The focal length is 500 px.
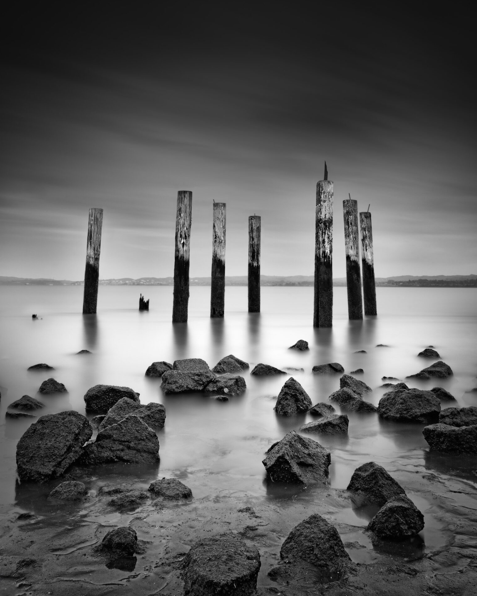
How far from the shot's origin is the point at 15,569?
206 centimetres

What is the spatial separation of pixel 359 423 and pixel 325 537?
234 centimetres

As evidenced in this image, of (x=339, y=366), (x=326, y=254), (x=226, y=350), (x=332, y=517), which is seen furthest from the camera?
(x=326, y=254)

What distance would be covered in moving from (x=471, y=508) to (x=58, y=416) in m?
2.60

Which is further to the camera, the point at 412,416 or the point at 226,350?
the point at 226,350

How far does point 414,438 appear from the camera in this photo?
13.0 feet

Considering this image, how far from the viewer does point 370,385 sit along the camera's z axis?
6.24 metres

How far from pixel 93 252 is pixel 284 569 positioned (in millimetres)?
15088

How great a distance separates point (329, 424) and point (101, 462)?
1.82m

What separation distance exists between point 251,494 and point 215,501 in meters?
0.23

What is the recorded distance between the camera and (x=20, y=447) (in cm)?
320

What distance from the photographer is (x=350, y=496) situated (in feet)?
9.33

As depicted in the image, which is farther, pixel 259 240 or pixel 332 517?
pixel 259 240

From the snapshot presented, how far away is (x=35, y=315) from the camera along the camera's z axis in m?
18.0

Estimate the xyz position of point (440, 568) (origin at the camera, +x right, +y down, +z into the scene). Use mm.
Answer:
(861, 1152, 2109)

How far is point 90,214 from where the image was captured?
1599 cm

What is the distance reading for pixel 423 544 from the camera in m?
2.31

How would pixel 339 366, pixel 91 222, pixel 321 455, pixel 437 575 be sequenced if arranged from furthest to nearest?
pixel 91 222, pixel 339 366, pixel 321 455, pixel 437 575

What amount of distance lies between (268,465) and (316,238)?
10312 mm

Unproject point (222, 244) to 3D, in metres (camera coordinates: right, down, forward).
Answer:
(-0.52, -1.76, 16.30)

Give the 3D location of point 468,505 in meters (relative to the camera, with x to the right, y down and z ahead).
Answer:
(1.26, 1.14, 2.72)

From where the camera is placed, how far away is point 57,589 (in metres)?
1.93

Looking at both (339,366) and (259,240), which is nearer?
(339,366)
